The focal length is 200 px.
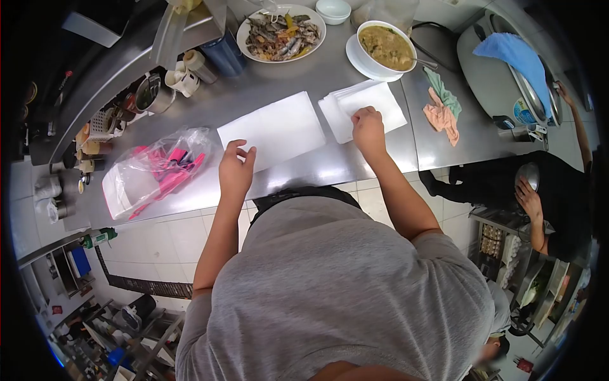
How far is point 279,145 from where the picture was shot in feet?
1.540

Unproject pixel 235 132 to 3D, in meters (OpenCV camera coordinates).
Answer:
(-0.189, -0.165, 0.468)

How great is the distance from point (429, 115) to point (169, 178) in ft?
2.598

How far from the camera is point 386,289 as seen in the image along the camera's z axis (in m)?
0.164

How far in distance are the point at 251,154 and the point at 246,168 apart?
0.039 metres

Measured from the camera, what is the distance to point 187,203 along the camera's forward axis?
0.508 m

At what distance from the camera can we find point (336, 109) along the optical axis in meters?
0.452

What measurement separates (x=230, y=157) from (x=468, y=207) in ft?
6.707

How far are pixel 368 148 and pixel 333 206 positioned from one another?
14.1 cm

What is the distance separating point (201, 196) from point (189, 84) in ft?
1.083

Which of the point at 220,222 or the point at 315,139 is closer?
the point at 220,222

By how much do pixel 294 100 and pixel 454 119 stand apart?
530 millimetres

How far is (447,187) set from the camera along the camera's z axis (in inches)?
50.95

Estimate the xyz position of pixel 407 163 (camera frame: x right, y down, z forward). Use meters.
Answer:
(0.294, -0.094, 0.517)

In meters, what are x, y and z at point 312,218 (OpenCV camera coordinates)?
(0.007, 0.035, 0.303)

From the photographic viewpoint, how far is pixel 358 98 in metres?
0.431

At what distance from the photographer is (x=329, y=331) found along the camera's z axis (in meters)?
0.138

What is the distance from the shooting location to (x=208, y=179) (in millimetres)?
526

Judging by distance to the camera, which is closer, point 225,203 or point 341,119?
point 225,203

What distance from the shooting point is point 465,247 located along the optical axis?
1.499 m
